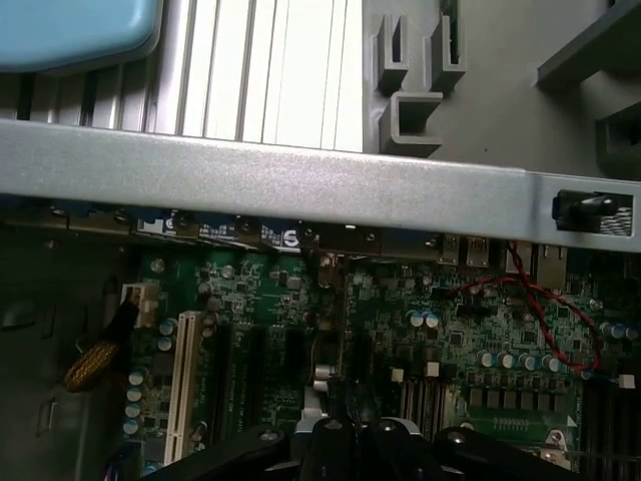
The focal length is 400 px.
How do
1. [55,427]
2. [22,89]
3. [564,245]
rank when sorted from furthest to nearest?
[22,89]
[55,427]
[564,245]

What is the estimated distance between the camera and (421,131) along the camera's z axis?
25.1cm

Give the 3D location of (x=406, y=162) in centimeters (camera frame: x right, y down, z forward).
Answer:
(2.0, -1.9, 8.9)

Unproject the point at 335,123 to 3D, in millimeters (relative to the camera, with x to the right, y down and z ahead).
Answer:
(10, -81, 262)

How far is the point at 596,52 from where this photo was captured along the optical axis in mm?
226

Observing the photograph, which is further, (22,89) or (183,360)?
(22,89)

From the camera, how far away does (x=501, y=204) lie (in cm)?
9.0

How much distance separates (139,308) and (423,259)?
0.15m

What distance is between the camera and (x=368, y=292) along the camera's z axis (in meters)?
0.24

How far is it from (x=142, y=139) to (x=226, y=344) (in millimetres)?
166

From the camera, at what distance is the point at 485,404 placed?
0.24 meters

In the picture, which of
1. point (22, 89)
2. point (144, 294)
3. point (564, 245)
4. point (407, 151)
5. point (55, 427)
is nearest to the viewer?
point (564, 245)

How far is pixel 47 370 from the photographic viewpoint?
16.8 centimetres

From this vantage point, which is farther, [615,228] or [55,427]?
[55,427]

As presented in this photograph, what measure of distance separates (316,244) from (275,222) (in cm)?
1.7

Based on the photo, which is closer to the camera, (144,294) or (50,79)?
(144,294)

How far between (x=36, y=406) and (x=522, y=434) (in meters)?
0.26

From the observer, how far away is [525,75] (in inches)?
10.43

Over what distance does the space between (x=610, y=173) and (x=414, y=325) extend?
0.573 ft

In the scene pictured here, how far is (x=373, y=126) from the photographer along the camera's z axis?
0.860ft

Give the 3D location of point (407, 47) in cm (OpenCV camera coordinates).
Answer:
(5.3, -12.0, 23.8)

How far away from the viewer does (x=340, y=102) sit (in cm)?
26.4

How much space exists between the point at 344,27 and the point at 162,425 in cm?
27.8
